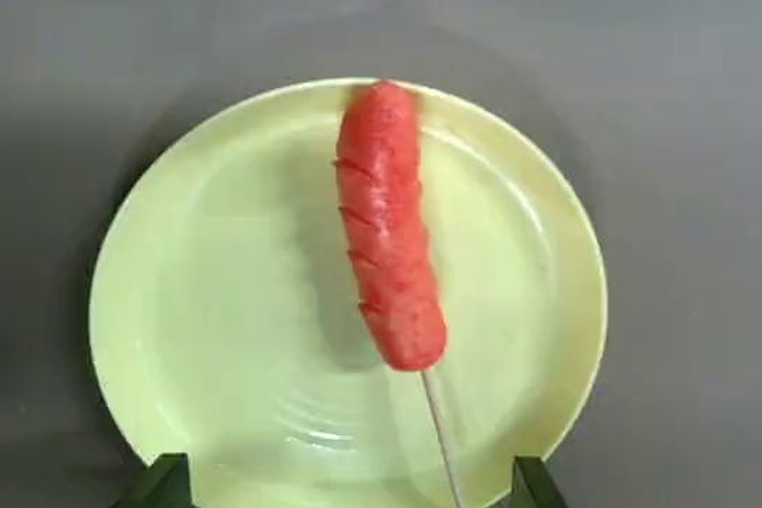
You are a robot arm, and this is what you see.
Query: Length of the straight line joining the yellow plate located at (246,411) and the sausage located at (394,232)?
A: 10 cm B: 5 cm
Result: A
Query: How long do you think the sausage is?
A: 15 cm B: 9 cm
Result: B
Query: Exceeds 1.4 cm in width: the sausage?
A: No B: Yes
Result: B
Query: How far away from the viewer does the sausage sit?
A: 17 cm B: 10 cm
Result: A
